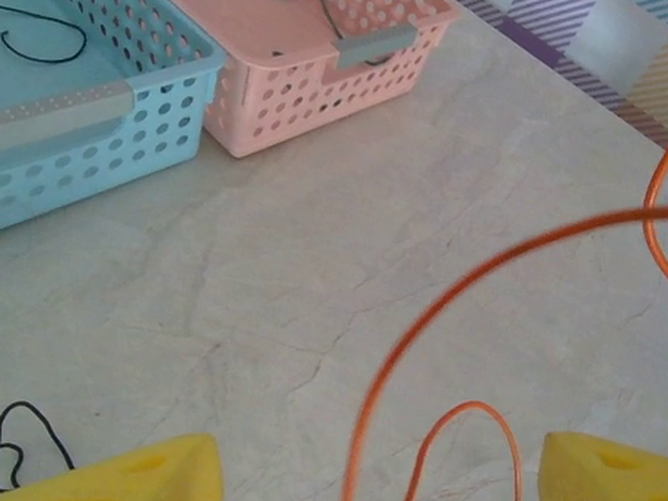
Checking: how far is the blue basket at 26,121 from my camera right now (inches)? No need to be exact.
about 10 inches
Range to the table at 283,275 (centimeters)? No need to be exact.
about 34 centimeters
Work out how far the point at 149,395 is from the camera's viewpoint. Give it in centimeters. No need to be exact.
about 28 centimeters
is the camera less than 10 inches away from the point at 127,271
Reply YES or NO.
NO
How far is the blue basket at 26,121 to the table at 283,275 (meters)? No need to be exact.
about 0.15 meters
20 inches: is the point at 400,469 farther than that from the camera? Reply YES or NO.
NO
